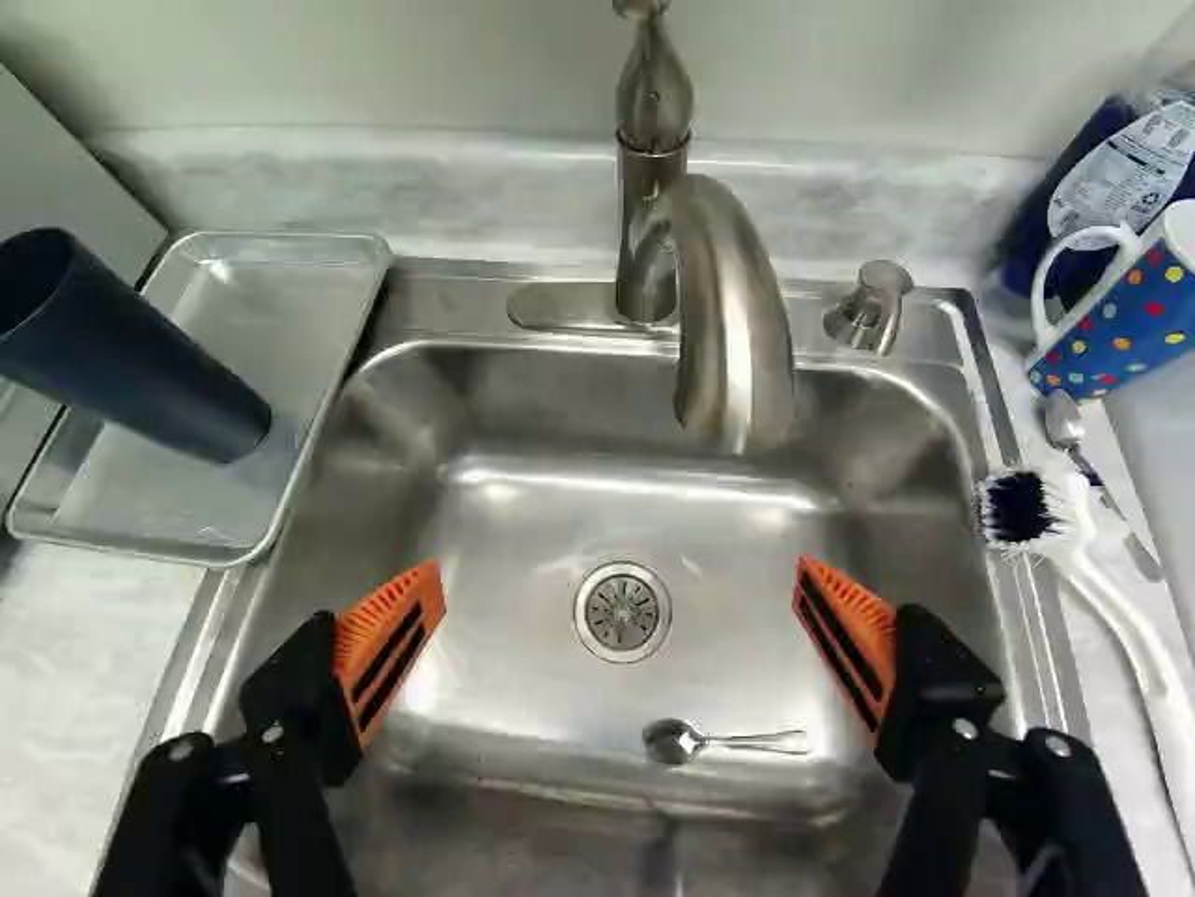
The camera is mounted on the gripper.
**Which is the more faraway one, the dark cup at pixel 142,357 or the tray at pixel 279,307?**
The tray

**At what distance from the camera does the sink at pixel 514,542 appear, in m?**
About 0.551 m

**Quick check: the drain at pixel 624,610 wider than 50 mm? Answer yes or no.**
Yes

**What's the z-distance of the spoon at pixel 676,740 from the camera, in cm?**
About 46.7 cm

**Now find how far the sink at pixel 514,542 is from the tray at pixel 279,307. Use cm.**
About 34.5 cm

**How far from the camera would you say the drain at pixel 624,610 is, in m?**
About 0.531 m

